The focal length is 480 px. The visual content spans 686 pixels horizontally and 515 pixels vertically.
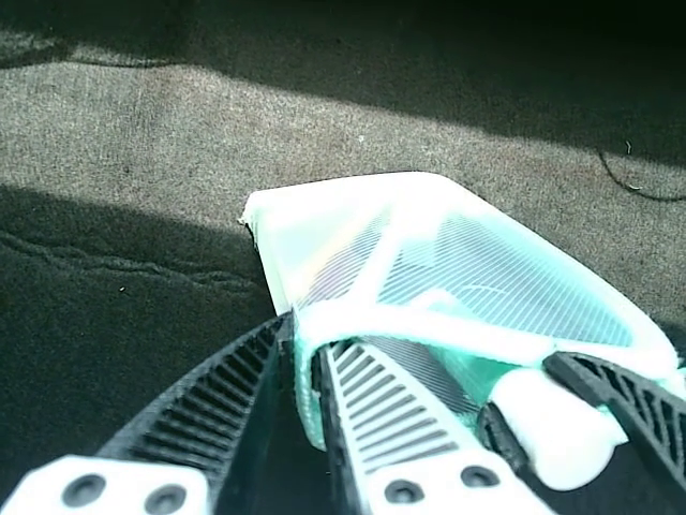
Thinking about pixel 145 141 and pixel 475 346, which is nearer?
pixel 475 346

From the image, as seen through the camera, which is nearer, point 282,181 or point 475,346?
point 475,346

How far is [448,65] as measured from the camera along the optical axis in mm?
216

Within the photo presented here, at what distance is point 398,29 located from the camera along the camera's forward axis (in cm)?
21.4

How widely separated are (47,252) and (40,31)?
9.8 centimetres

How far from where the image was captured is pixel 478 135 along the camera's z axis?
22.1 centimetres

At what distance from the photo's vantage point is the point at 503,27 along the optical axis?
214 millimetres

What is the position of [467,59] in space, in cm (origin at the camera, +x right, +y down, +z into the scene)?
(5.7, -9.1, 21.6)

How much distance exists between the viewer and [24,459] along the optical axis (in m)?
0.239

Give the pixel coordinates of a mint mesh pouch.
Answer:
(450,268)

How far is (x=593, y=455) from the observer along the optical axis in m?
0.103

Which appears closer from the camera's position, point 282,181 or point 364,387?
point 364,387

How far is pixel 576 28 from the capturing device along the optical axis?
0.705 feet

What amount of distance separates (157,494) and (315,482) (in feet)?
0.632

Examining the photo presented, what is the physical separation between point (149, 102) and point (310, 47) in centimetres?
7.5

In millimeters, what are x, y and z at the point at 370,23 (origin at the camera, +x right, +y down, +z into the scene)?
(14, -106, 214)

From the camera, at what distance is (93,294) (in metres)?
0.228

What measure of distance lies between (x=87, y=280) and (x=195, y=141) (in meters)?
0.083
